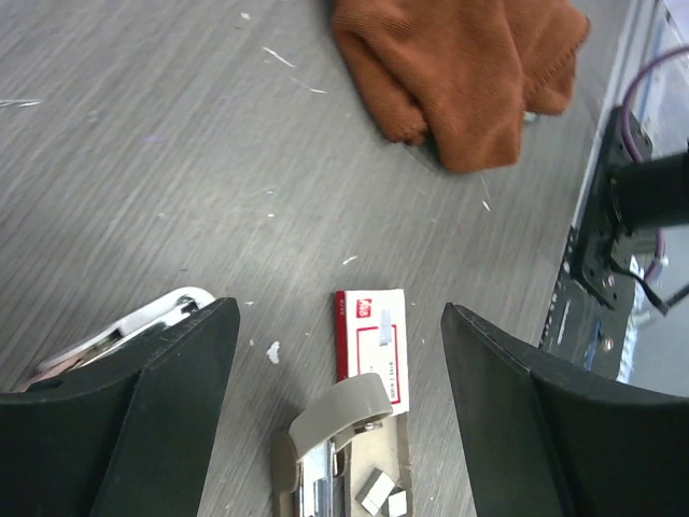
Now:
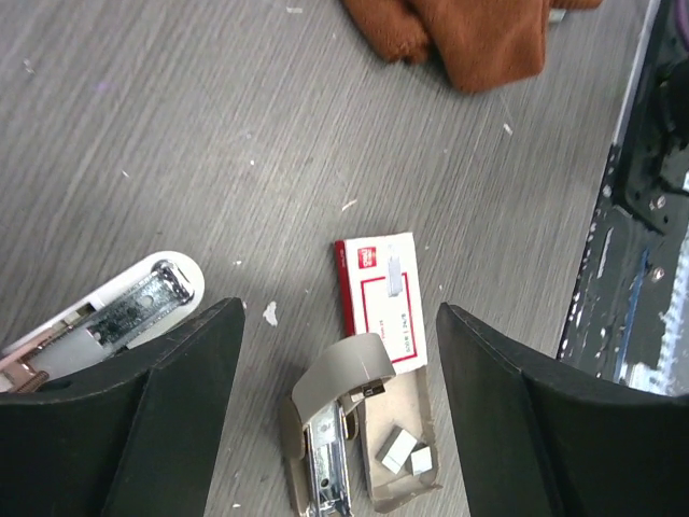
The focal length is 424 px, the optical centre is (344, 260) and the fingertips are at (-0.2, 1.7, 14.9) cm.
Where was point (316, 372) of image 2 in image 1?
[317, 406]
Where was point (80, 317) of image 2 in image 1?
[108, 341]
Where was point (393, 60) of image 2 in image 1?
[396, 141]
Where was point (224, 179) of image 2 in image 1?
[245, 227]
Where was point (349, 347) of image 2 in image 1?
[353, 383]
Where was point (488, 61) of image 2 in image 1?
[474, 150]
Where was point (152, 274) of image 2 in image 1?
[175, 308]
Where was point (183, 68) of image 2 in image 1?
[221, 129]
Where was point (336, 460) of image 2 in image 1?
[322, 497]
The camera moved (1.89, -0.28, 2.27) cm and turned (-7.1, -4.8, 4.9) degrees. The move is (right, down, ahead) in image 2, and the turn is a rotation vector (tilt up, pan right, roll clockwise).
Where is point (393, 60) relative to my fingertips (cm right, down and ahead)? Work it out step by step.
Match in image 1: (396, 141)
Lens distortion: small
Corrected for the turn = (396, 141) rotated by (7.1, 4.8, -4.9) degrees = (422, 74)
Parallax in x = 422 − 393 = 29 px
Pixels from centre = 422 − 344 = 78 px
Depth = (focal length × move right − pixels from centre × move ahead) ÷ parallax = (424 × 1.89 − 78 × 2.27) ÷ 29 = (801.36 − 177.06) ÷ 29 = 624.3 ÷ 29 = 21.5 cm
Right of the camera = (x − centre x) × depth ÷ focal length = (393 − 344) × 21.5 ÷ 424 = 2.5 cm
Down from the camera = (y − centre y) × depth ÷ focal length = (60 − 260) × 21.5 ÷ 424 = -10.1 cm
From the fingertips = (right, down, depth) − fingertips = (2.5, -10.1, 21.5) − (-0.2, 1.7, 14.9) = (2.7, -11.8, 6.6) cm
Would the fingertips close on that exact spot? no
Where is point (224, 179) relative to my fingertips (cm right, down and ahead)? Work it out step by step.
Match in image 1: (245, 227)
Lens distortion: small
Corrected for the turn = (245, 227) rotated by (7.1, 4.8, -4.9) degrees = (276, 182)
Parallax in x = 276 − 224 = 52 px
Pixels from centre = 276 − 344 = -68 px
Depth = (focal length × move right − pixels from centre × move ahead) ÷ parallax = (424 × 1.89 − (-68) × 2.27) ÷ 52 = (801.36 − (-154.36)) ÷ 52 = 955.72 ÷ 52 = 18.4 cm
Right of the camera = (x − centre x) × depth ÷ focal length = (224 − 344) × 18.4 ÷ 424 = -5.2 cm
Down from the camera = (y − centre y) × depth ÷ focal length = (179 − 260) × 18.4 ÷ 424 = -3.5 cm
From the fingertips = (right, down, depth) − fingertips = (-5.2, -3.5, 18.4) − (-0.2, 1.7, 14.9) = (-5.0, -5.2, 3.5) cm
Would the fingertips close on that exact spot? no
